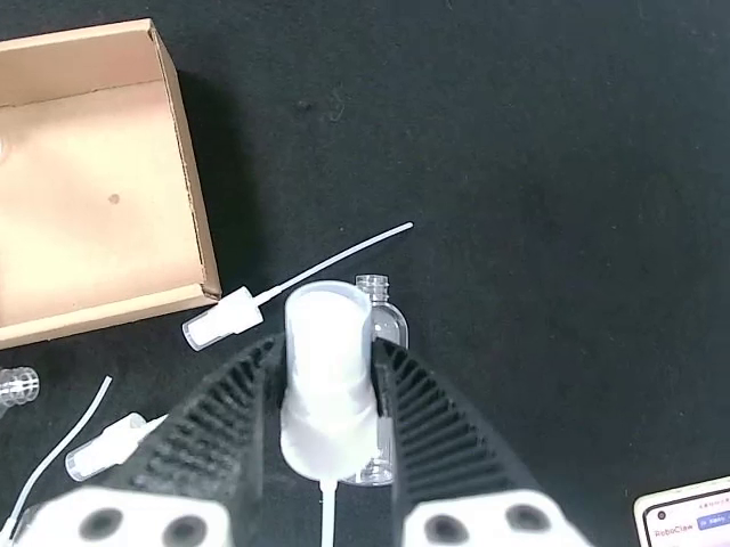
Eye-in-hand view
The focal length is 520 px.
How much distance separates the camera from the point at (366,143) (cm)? 31.7
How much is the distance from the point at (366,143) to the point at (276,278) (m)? 0.099
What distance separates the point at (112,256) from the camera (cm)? 30.3
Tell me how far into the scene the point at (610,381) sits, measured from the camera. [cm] 31.3
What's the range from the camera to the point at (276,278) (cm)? 30.9
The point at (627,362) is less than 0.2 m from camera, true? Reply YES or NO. NO
